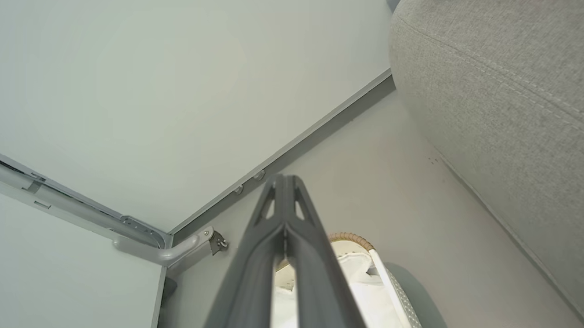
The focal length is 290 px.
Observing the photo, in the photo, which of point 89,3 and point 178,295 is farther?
point 178,295

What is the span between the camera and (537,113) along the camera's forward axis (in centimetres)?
20.4

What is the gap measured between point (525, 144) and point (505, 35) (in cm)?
9.0

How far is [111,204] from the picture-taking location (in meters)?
0.89

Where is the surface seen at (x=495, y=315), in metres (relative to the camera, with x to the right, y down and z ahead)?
(0.294, 0.219, 0.404)

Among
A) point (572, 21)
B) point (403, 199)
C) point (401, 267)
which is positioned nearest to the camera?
point (572, 21)

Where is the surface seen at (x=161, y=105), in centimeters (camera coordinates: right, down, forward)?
(-33.2, -15.0, 71.3)

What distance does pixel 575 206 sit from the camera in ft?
0.62

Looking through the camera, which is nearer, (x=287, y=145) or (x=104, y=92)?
(x=104, y=92)

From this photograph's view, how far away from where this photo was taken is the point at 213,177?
34.72 inches

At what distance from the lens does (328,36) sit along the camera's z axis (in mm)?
676

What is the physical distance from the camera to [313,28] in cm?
66.1

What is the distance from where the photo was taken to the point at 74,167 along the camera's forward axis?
78.4 centimetres

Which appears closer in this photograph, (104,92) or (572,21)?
(572,21)

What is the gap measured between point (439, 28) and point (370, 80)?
1.529 ft

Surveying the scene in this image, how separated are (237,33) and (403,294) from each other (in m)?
0.60

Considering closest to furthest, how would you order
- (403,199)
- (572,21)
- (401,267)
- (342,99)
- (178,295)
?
(572,21) < (401,267) < (403,199) < (342,99) < (178,295)

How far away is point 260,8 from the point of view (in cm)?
62.0

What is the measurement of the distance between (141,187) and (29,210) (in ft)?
0.94

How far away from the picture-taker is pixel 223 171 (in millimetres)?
873

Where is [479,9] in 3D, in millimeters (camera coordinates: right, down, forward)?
(166, -138, 264)

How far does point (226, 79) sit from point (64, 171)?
1.839 ft

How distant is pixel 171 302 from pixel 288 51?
86.6 centimetres
